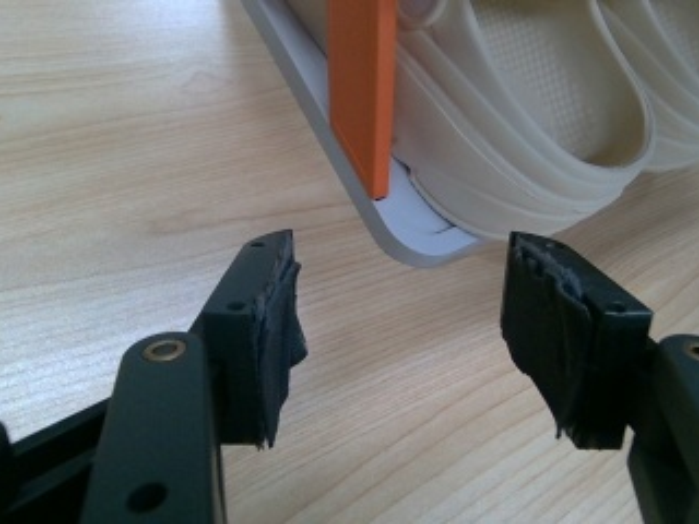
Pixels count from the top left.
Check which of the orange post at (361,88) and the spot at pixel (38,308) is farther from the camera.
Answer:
the orange post at (361,88)
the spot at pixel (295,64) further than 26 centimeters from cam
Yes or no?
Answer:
no
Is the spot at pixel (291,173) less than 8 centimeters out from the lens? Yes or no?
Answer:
no
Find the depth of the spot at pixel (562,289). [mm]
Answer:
82 millimeters
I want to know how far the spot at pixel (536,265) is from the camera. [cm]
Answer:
9.3 centimeters
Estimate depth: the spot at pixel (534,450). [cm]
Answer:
17.9 centimeters
